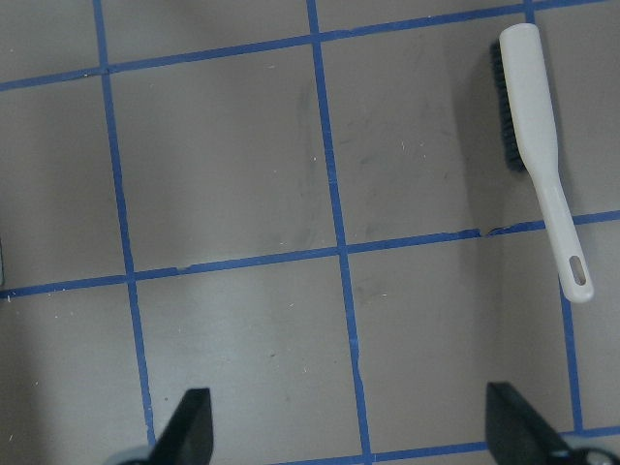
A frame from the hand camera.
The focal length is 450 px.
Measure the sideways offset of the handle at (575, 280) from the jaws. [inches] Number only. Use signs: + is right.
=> 9
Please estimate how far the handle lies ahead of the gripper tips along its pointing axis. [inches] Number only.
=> 10
